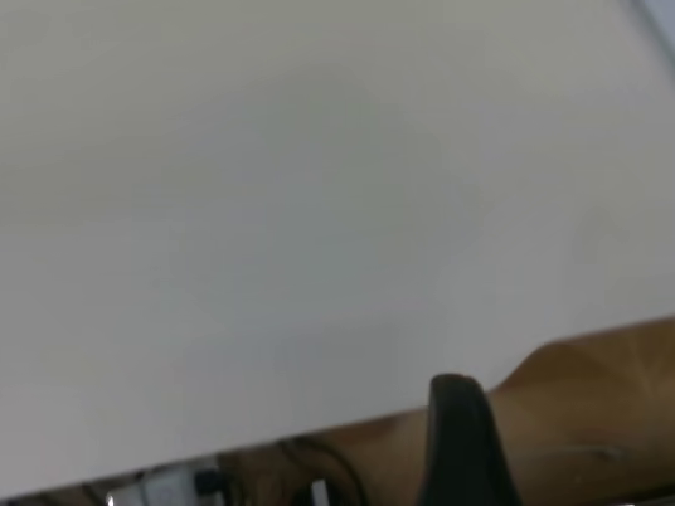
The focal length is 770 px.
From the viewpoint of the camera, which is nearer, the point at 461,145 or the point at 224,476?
the point at 461,145

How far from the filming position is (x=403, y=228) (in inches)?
20.07

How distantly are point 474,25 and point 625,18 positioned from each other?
0.102 meters

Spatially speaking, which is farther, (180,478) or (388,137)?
(180,478)

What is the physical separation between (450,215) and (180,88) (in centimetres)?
20.8

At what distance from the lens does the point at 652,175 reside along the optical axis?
1.674 ft

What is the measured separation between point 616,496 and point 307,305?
0.760 m

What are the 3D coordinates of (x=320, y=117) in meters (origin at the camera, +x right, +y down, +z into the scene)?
(-0.012, -0.093, 0.531)

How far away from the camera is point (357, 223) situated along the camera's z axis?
1.681ft

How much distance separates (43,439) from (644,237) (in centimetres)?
40.4

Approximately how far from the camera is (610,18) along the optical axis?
53.6cm

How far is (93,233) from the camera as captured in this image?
520 millimetres

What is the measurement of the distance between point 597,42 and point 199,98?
276 mm

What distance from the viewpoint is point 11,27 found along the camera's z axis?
1.832 feet

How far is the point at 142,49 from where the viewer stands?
1.803ft

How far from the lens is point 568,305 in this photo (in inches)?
19.39

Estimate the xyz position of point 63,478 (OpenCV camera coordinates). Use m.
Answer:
(-0.171, 0.141, 0.484)

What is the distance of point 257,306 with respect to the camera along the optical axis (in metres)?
0.502

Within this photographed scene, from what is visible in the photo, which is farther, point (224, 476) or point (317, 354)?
point (224, 476)

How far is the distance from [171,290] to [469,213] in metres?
0.203

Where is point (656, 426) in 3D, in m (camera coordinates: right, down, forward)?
(0.444, 0.242, 1.087)
